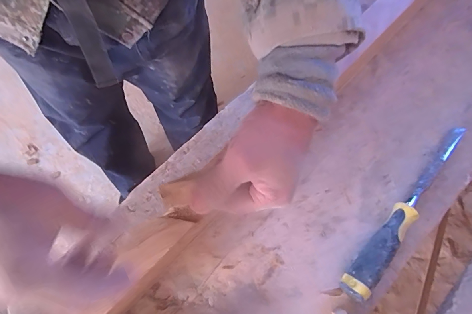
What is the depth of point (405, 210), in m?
0.37
